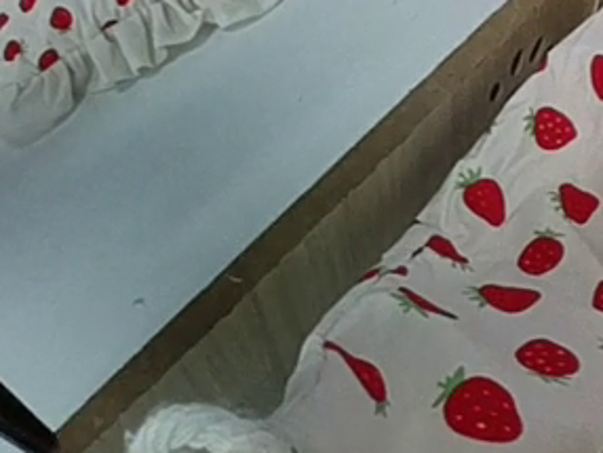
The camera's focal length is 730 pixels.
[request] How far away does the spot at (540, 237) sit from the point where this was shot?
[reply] Estimated at 9.0 inches.
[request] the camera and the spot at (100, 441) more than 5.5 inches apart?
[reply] Yep.
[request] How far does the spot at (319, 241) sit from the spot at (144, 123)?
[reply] approx 10.6 inches
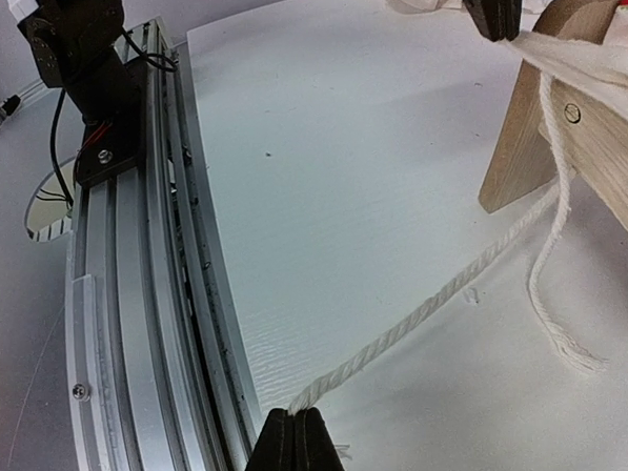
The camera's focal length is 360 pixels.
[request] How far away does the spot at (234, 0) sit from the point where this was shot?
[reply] Estimated at 17.2 inches.
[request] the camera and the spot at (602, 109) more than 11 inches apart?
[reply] Nope.
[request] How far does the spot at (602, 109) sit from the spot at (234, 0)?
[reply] approx 19.3 inches
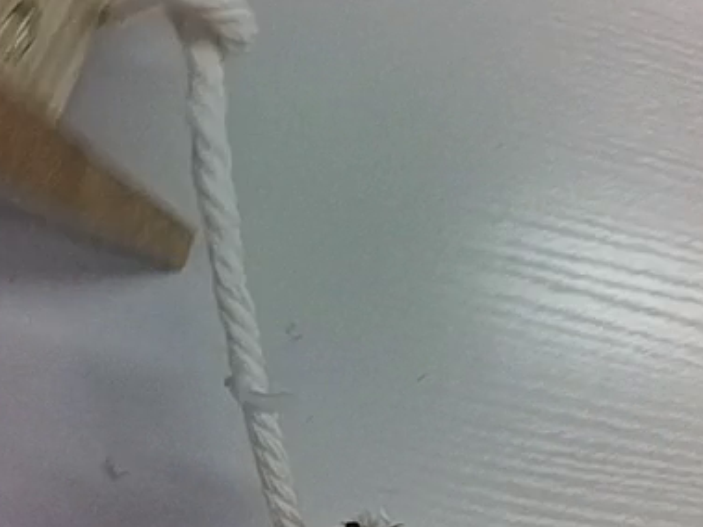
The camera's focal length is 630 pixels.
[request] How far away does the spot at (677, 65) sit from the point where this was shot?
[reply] Estimated at 7.8 inches.
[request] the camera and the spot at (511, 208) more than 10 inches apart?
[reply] Nope.
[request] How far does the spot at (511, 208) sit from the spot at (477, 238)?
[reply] approx 0.6 inches
